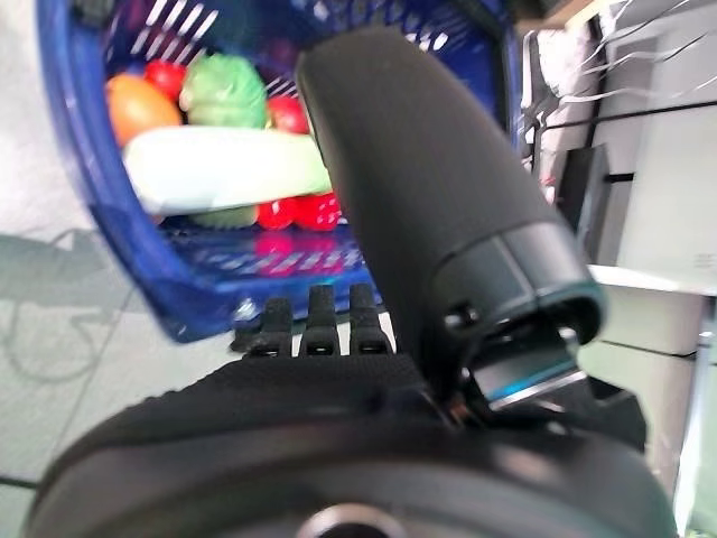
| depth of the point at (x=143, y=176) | 26.0cm |
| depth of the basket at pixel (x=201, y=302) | 19.5cm |
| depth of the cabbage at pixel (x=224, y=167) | 31.0cm |
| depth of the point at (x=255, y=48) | 37.6cm |
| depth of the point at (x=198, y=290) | 19.4cm |
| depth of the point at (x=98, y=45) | 15.5cm |
